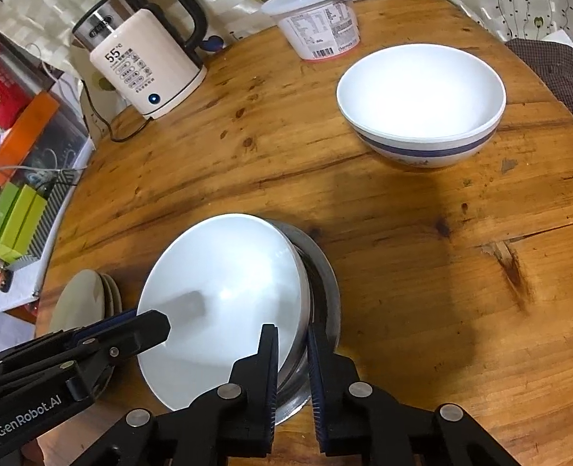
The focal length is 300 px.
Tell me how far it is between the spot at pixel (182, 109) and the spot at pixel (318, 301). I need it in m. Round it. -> 0.41 m.
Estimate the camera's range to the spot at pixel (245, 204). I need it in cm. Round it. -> 25 cm.
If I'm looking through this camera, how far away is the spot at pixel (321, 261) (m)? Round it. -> 0.15 m.
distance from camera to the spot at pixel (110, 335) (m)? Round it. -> 0.12 m.
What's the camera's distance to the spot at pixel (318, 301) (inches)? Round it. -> 6 in.
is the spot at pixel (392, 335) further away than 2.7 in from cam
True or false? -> True.
